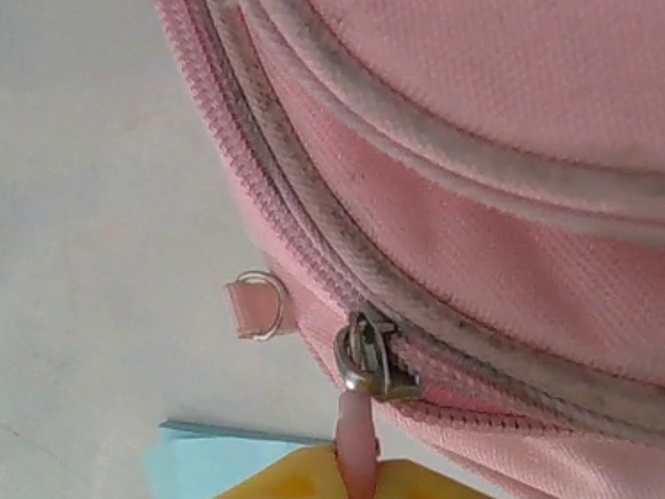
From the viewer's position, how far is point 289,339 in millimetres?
241

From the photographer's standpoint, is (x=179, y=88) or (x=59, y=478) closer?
(x=179, y=88)

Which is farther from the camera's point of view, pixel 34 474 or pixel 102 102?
pixel 34 474

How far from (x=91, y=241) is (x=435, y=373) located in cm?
20.3

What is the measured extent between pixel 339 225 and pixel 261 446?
168mm

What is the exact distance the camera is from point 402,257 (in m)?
0.107

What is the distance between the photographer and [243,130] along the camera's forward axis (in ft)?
0.388

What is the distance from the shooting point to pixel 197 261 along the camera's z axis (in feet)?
0.827

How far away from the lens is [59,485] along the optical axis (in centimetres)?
32.9

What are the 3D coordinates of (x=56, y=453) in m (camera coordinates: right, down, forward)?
(-0.126, 0.093, 0.324)

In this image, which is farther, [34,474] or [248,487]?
[34,474]

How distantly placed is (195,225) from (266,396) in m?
0.067

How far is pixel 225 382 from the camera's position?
26.1 centimetres

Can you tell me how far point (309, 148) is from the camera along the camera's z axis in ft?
0.373

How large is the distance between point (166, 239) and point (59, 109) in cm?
6.5

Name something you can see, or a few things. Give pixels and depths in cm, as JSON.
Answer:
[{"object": "metal slider", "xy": [375, 359], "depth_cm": 10.2}]

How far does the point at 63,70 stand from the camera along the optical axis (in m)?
0.258

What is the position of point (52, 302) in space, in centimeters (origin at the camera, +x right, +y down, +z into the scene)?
(-11.7, 2.2, 29.6)
